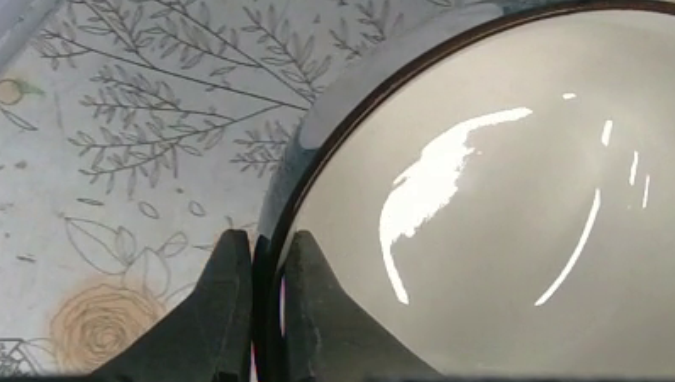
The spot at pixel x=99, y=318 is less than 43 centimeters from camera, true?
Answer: yep
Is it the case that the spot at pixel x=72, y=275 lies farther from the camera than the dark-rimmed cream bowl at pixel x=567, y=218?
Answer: yep
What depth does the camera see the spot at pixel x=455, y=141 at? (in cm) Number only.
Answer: 16.3
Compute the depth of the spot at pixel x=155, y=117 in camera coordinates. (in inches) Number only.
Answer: 9.0
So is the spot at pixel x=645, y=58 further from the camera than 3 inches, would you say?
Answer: yep
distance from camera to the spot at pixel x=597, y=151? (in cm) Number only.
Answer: 16.5
